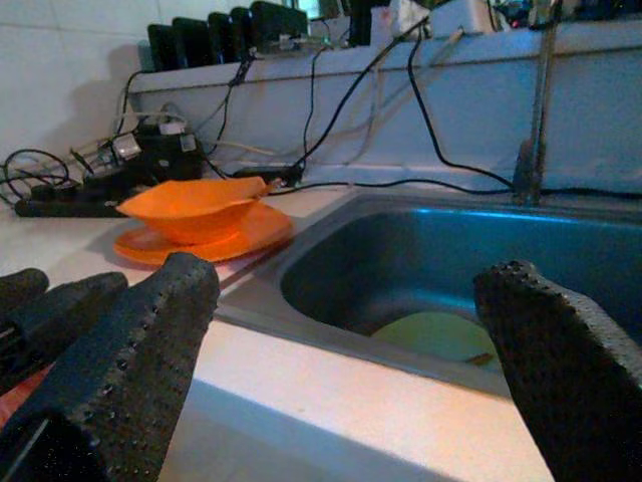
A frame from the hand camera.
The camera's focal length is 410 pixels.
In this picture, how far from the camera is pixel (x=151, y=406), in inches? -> Its depth is about 2.7 inches.
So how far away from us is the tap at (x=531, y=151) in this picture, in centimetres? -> The tap at (x=531, y=151) sits about 54.2 centimetres away.
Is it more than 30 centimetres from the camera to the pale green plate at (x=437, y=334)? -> yes
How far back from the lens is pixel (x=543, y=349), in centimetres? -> 7.7 centimetres, roughly.
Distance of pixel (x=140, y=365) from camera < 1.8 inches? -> no
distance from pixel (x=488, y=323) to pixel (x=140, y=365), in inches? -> They're about 3.0 inches apart.
